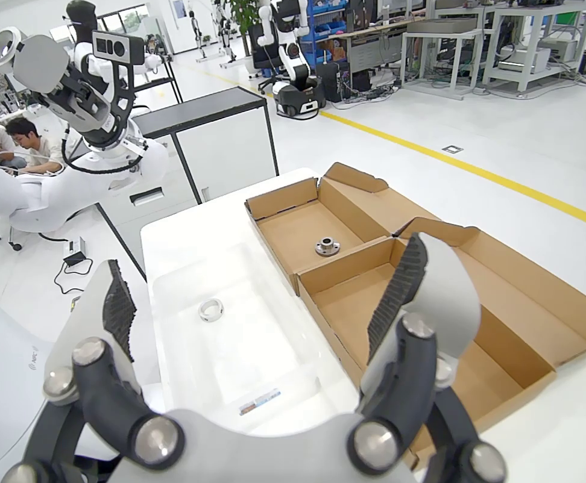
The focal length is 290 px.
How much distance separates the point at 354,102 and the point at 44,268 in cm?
381.2

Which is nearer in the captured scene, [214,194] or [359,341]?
[359,341]

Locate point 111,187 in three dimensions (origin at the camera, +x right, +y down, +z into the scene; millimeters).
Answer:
(-320, -95, 481)

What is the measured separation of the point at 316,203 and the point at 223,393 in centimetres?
54.9

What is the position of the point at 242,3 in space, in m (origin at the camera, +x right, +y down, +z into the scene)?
(-0.780, -3.604, 4.211)

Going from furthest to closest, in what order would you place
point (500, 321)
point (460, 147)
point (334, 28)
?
point (334, 28), point (460, 147), point (500, 321)

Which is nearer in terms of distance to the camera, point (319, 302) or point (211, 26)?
point (319, 302)

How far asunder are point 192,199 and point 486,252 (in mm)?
1012

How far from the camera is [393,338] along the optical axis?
0.260 ft

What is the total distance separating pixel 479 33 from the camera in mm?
3349

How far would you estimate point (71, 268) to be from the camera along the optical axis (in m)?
1.848

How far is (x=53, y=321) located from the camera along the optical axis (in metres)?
1.508

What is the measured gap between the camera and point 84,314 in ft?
0.273

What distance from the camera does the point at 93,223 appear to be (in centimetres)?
226.3

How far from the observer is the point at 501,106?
10.117 ft

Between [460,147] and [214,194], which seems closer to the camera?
[214,194]

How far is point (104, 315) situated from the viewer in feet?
0.274

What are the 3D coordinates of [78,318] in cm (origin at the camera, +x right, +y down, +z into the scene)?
(-6.6, 2.4, 8.2)

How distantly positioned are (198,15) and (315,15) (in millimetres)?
2454

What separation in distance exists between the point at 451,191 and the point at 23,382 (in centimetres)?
236.5

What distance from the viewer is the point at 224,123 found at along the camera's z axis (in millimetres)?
1060

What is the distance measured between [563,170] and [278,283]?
8.303ft

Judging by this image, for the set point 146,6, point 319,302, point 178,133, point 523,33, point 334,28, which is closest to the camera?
point 319,302
